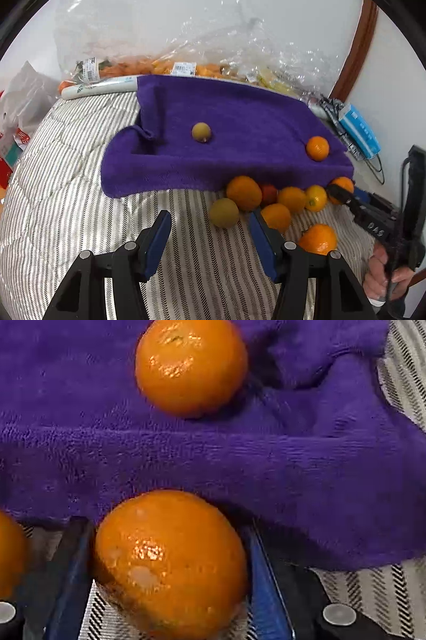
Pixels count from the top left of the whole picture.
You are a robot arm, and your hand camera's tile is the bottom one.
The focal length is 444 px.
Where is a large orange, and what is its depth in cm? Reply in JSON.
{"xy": [172, 564], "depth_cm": 9.6}
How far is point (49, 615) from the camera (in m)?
0.08
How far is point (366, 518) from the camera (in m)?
0.12
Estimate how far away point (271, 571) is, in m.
0.09
